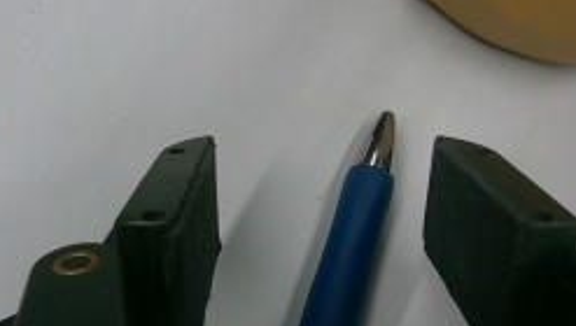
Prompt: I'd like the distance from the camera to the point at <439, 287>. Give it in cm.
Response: 11.1

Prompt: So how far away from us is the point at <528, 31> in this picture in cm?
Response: 12.0

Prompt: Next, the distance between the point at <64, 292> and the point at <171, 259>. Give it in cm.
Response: 1.5

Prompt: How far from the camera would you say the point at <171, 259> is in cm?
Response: 7.2

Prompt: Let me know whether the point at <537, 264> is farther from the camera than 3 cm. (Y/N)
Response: Y

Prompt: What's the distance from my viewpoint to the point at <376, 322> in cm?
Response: 10.8

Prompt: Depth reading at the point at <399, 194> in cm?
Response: 12.0

